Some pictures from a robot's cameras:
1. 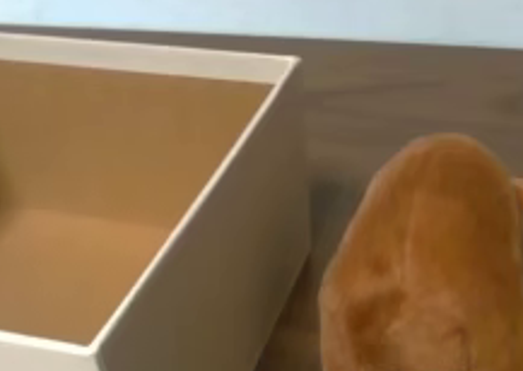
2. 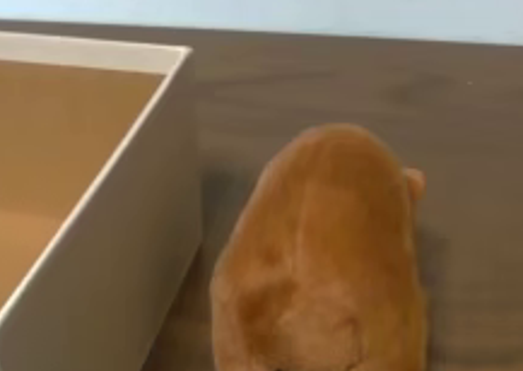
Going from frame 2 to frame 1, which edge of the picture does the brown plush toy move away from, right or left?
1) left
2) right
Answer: 1
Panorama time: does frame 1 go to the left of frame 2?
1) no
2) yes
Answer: 2
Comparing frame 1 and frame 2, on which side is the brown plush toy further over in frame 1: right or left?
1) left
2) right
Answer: 2
